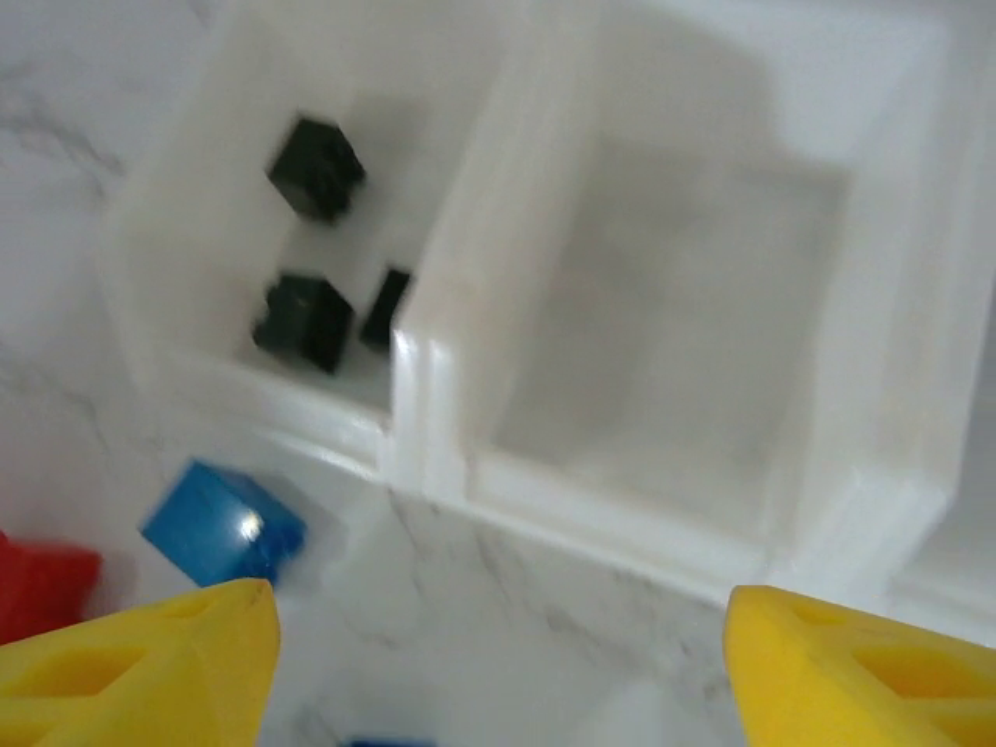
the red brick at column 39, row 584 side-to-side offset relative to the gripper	Left 7 inches.
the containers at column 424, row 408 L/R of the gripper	Left.
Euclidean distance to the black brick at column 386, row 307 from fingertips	6 inches.
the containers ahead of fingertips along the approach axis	4 inches.
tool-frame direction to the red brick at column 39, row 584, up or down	Down.
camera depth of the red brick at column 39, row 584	9 inches.
